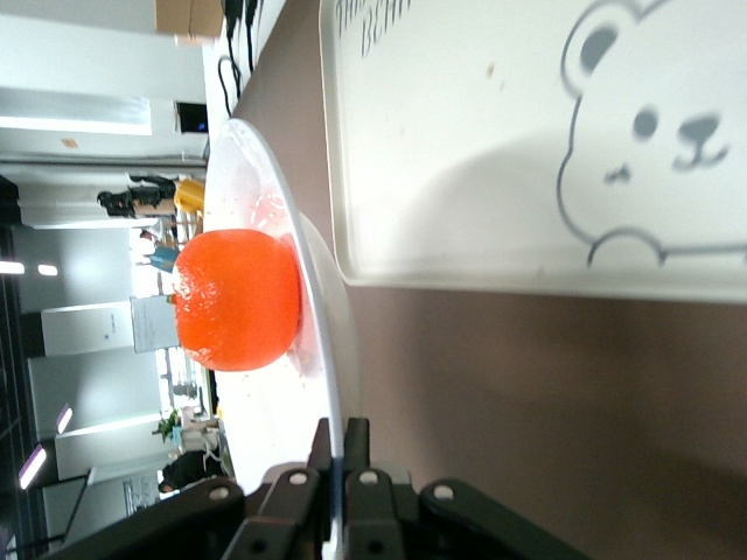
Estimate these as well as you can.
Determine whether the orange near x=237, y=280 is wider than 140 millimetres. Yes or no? no
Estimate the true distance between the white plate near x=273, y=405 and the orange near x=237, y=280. about 102 millimetres
